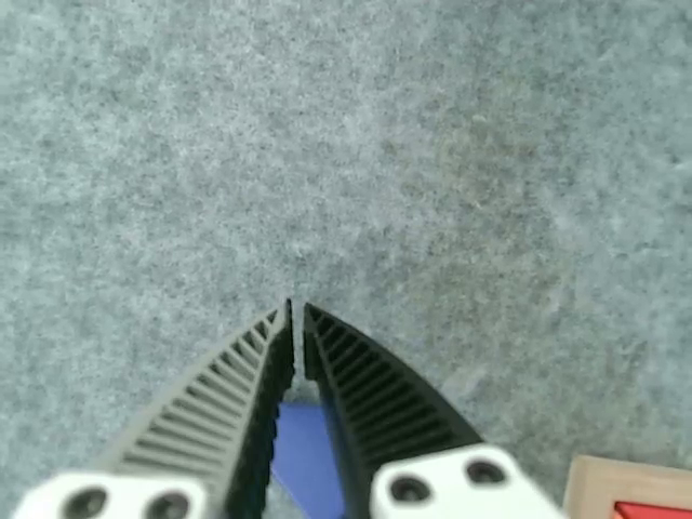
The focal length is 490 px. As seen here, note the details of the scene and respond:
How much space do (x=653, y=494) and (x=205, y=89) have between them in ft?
0.600

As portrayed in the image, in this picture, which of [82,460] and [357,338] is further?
[82,460]

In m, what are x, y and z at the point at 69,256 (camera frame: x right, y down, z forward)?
(-0.078, -0.001, 0.140)

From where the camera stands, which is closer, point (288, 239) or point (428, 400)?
point (428, 400)

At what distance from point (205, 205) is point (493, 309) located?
9.4cm

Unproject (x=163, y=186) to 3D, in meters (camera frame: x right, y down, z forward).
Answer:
(-0.053, -0.021, 0.143)

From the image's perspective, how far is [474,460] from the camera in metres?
0.074

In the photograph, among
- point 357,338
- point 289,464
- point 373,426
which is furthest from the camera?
point 289,464

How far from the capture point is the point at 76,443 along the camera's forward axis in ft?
0.465

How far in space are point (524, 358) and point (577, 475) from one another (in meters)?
0.037

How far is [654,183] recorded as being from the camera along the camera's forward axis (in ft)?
0.524

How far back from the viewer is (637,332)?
15.9 cm

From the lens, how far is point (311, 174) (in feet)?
0.487

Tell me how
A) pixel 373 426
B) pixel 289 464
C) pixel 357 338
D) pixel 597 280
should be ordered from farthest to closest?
pixel 597 280 > pixel 289 464 > pixel 357 338 > pixel 373 426

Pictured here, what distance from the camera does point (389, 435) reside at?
0.084 meters

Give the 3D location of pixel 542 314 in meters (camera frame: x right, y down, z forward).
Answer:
(0.063, 0.017, 0.156)

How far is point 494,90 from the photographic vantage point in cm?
15.4

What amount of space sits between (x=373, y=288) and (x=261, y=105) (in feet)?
0.212

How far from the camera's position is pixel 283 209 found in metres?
0.147

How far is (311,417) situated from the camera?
0.449 ft

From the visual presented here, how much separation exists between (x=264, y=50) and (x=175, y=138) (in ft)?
0.123

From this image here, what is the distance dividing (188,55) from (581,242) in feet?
0.441
